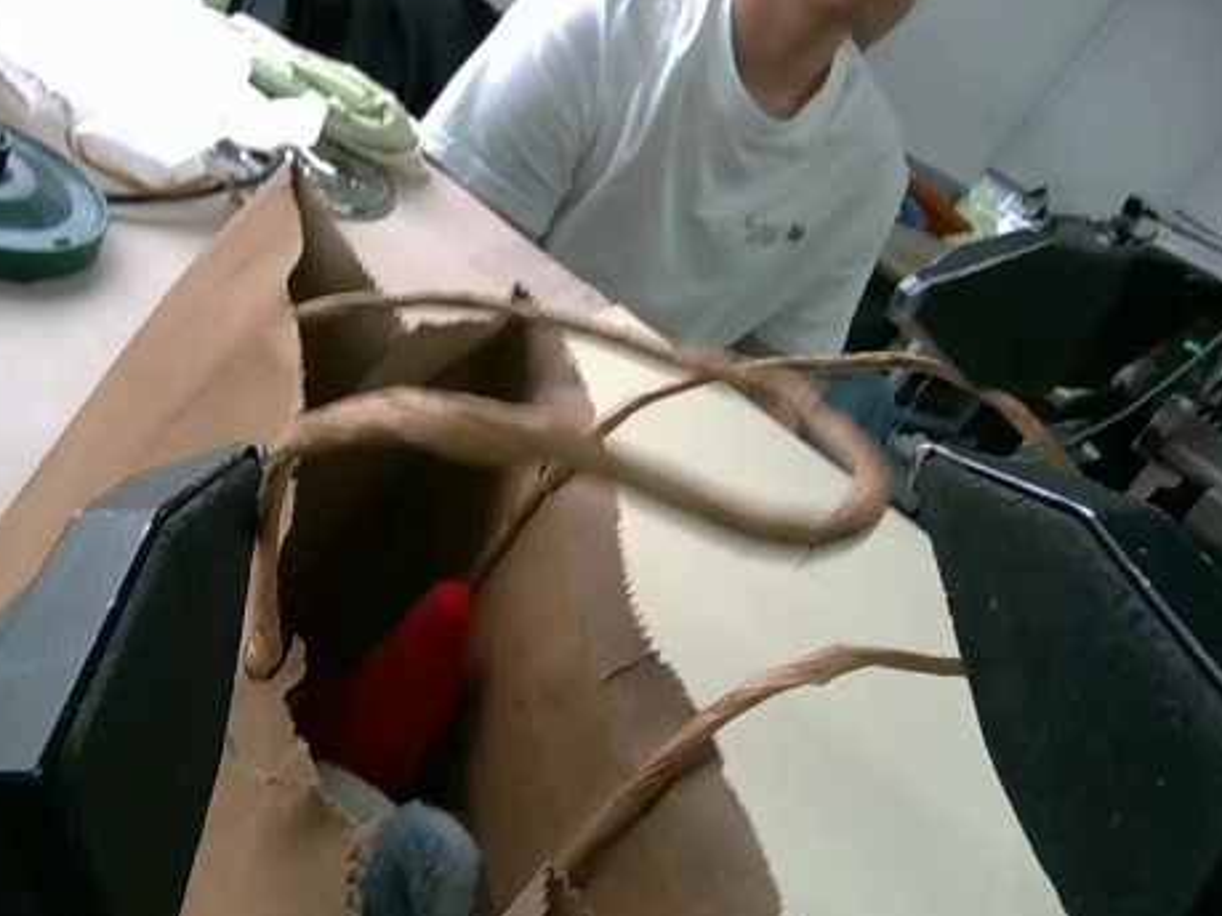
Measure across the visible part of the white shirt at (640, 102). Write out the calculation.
Actual size ≈ 40.9 cm
Edge pixels: (514, 5), (866, 276)
Apparent size = √((866 - 514)² + (276 - 5)²) = 444 px
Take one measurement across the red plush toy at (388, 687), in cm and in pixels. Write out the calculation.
Actual size ≈ 4.8 cm
Edge pixels: (342, 765), (453, 581)
Apparent size = √((453 - 342)² + (765 - 581)²) = 215 px
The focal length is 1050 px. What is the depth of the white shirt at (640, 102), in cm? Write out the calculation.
Distance from the camera = focal length × actual size / apparent size = 1050 × 40.9 / 444 = 96.7 cm
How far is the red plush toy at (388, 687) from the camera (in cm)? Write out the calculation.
Distance from the camera = focal length × actual size / apparent size = 1050 × 4.8 / 215 = 23.4 cm
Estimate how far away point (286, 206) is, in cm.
20.1
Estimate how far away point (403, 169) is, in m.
0.809
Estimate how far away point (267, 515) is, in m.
0.113
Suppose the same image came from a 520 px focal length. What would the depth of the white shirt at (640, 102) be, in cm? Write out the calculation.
Distance from the camera = focal length × actual size / apparent size = 520 × 40.9 / 444 = 47.9 cm
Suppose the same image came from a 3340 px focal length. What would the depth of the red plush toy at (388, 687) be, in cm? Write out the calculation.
Distance from the camera = focal length × actual size / apparent size = 3340 × 4.8 / 215 = 74.6 cm
